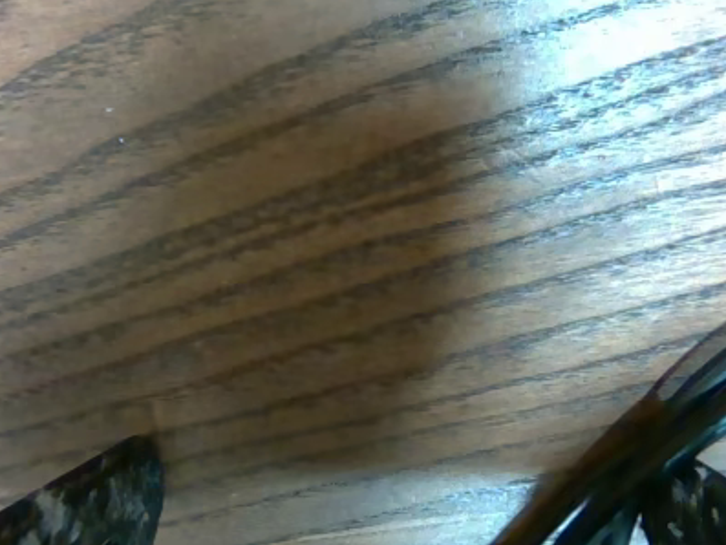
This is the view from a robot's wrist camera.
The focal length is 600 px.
more distant of point 85,454 / point 465,28: Point 85,454.
point 32,53 camera distance: 3 inches.
dist point 85,454 to point 478,134: 3 inches.
depth of point 408,384: 4 inches.
point 478,134 camera range: 3 inches.
camera range to point 357,116: 3 inches.
